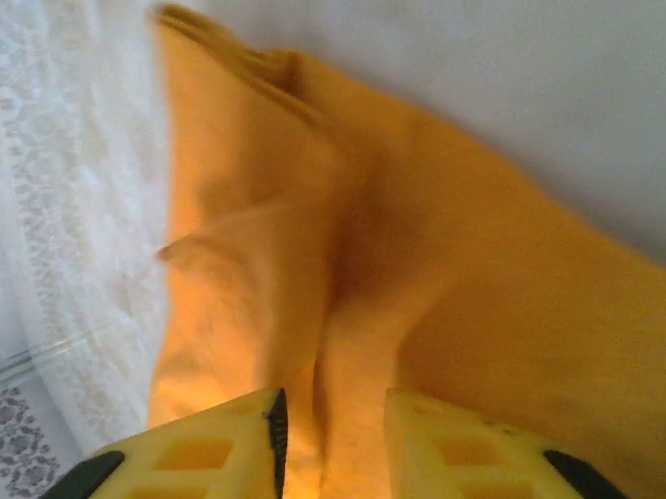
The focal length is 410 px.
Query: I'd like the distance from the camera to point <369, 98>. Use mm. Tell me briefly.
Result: Looks like 77 millimetres.
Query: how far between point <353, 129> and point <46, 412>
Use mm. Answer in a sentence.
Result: They're about 878 millimetres apart.
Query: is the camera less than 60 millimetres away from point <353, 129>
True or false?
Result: false
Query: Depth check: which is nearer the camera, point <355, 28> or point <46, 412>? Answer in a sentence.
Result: Point <355, 28> is the nearer one.
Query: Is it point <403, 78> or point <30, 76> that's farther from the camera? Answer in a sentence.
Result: It's point <30, 76>.
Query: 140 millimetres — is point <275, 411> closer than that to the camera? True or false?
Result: true
